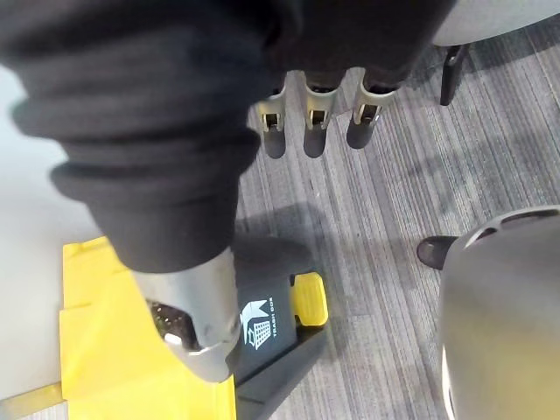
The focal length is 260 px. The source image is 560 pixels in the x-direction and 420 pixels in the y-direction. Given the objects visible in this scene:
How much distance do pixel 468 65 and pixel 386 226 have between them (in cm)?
38.8

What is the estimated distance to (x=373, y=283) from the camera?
0.611m

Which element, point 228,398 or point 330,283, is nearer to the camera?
point 228,398

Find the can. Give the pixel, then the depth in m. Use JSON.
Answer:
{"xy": [131, 350], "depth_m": 0.351}

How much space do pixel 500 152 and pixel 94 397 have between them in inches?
32.30

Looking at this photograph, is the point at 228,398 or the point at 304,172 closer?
the point at 228,398

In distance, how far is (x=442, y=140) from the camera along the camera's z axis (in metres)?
0.582

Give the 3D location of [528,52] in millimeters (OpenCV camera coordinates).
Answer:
(521, -338, 527)

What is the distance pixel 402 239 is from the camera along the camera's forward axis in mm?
592

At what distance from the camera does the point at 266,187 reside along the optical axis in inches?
31.22

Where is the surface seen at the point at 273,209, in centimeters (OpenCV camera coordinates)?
(0.2, -2.7, 77.1)

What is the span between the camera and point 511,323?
15.7cm

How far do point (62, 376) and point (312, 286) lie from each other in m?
0.488

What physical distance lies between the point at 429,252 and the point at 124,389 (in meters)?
0.561

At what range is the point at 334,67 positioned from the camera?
68 mm

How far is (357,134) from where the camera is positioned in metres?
0.159

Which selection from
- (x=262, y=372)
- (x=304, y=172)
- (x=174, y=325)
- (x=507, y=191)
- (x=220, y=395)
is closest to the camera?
(x=174, y=325)

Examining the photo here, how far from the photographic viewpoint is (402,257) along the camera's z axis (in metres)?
0.588
